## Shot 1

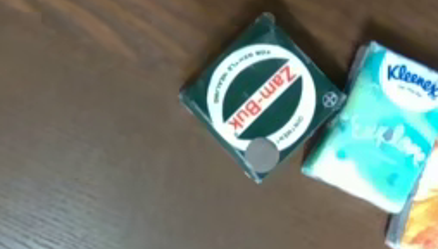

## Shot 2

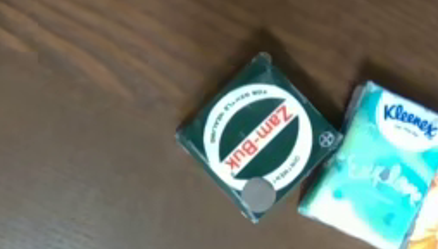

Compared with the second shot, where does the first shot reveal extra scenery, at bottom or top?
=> Bottom
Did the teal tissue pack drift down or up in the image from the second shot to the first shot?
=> Up
